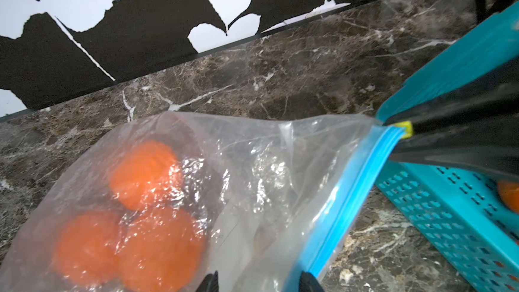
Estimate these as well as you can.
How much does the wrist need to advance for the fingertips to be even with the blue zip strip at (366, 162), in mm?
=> About 21 mm.
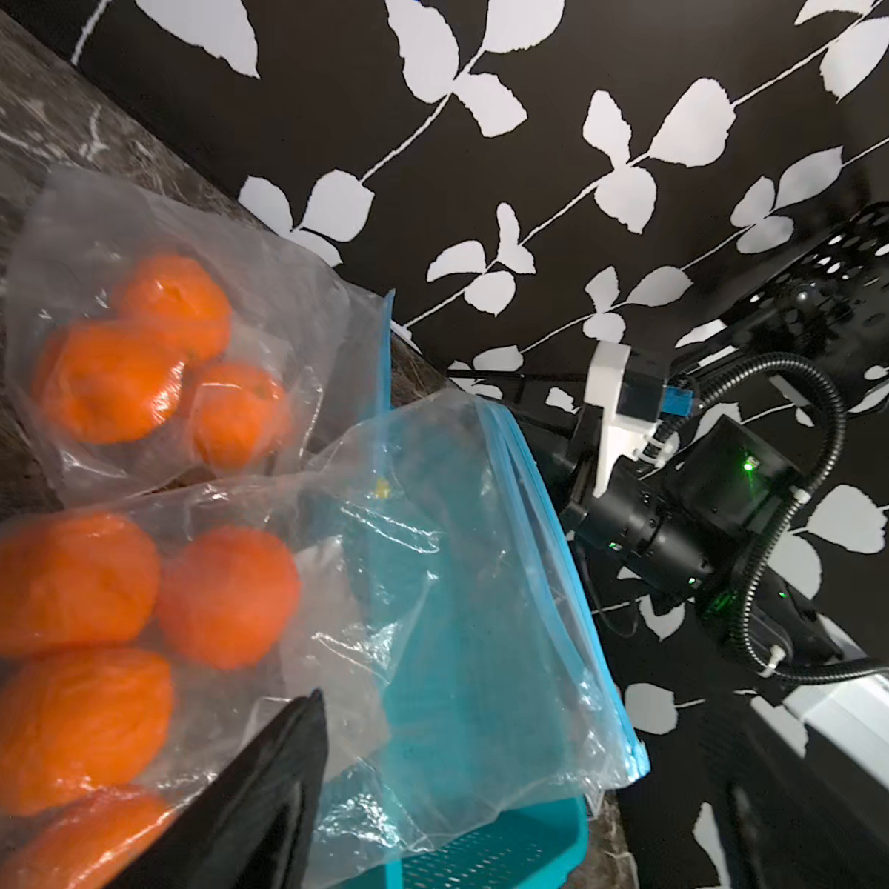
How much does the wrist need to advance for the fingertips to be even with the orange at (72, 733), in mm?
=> About 65 mm.
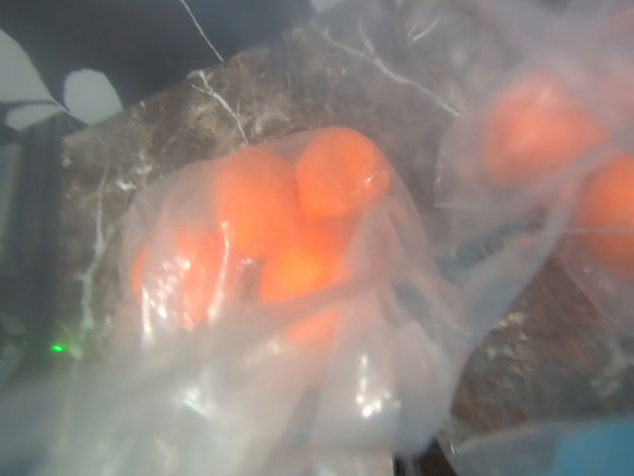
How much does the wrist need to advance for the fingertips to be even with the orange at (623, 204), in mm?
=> About 80 mm.
